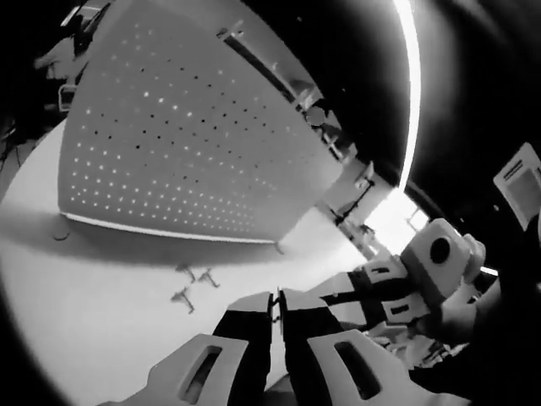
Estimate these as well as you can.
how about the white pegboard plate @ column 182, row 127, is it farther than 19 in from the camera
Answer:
no
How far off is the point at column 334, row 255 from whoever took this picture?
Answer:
The point at column 334, row 255 sits about 42.3 in away.
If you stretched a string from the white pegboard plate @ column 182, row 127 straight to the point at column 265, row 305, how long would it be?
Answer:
That's roughly 10.2 in.
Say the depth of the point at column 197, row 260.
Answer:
The camera is 14.3 in from the point at column 197, row 260.
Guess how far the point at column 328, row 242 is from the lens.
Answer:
Approximately 48.6 in.
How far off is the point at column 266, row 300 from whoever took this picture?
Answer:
About 3.7 in from the camera.
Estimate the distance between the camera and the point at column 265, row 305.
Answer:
That's 3.4 in.
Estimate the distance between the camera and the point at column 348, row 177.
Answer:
Close to 202.8 in.
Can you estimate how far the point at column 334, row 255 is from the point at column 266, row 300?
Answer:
About 42.9 in, straight-line.
